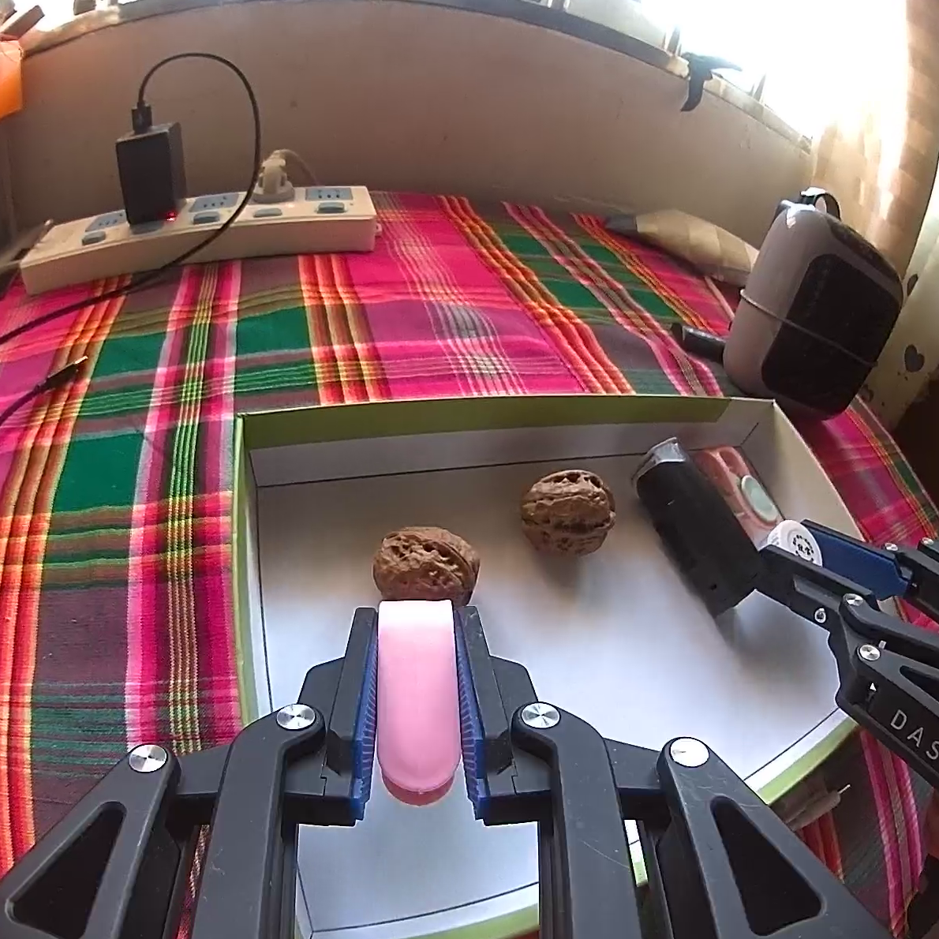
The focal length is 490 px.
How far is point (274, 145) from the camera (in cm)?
34.9
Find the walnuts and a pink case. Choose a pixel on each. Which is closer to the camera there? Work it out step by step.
Walnuts: at (426, 566), depth ~ 12.9 cm
Pink case: at (418, 697), depth ~ 9.8 cm
Comparison: 9.8 < 12.9
Answer: pink case
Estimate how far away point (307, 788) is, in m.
0.063
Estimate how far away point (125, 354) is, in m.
0.206
